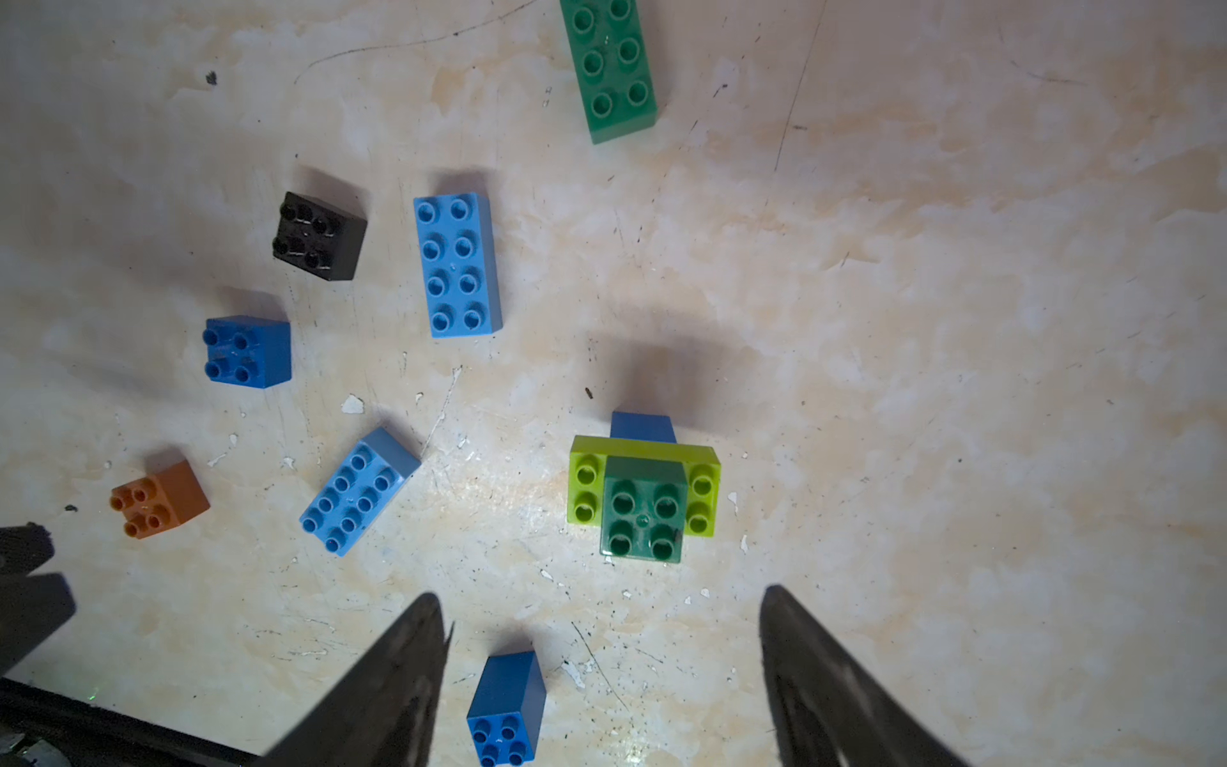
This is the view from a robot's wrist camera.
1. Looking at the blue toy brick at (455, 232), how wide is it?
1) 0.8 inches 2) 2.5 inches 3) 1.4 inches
3)
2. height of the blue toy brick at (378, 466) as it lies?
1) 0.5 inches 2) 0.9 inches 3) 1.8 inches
2)
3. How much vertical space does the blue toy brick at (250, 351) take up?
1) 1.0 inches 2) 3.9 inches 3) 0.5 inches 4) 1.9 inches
1)
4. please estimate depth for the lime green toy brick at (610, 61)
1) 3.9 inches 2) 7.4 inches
2)
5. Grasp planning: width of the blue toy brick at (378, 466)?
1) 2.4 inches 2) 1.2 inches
2)
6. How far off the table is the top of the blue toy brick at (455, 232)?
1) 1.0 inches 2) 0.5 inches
1)
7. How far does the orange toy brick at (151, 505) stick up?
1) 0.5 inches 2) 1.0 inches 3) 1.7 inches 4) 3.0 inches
2)
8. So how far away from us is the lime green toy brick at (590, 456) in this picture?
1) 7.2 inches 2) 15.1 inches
1)
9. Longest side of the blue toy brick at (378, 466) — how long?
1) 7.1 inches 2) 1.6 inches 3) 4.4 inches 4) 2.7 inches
4)
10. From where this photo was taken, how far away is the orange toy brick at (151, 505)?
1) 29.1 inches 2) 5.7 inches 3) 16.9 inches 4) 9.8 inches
4)
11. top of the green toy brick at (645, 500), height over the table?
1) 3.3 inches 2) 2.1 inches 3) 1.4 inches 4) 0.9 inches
1)
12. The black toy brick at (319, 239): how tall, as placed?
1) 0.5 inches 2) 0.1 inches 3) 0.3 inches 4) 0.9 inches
4)
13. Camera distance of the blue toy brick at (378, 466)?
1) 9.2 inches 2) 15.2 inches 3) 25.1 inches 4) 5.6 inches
1)
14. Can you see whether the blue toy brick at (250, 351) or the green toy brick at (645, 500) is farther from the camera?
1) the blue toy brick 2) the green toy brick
1)
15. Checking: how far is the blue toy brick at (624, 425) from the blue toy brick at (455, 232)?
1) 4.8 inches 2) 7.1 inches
1)
